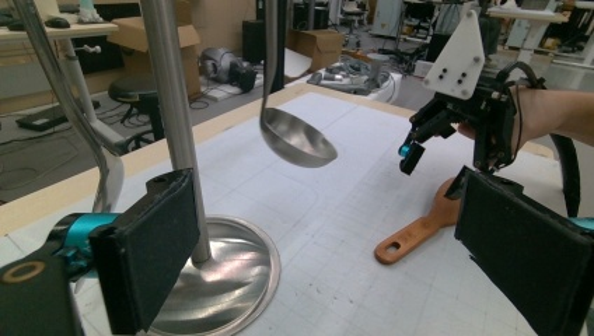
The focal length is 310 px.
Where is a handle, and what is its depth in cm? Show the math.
Location: (402, 241)
Endpoints: (400, 229), (412, 248)
Size in the image = sqrt((412 - 400)**2 + (248 - 229)**2) = 22 px
Real size ~ 2.4 cm
Depth = focal length * real size / size in the image = 310 * 2.4 / 22 = 33.8 cm
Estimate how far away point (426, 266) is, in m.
0.31
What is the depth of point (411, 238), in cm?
32.8
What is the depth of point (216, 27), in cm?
293.2
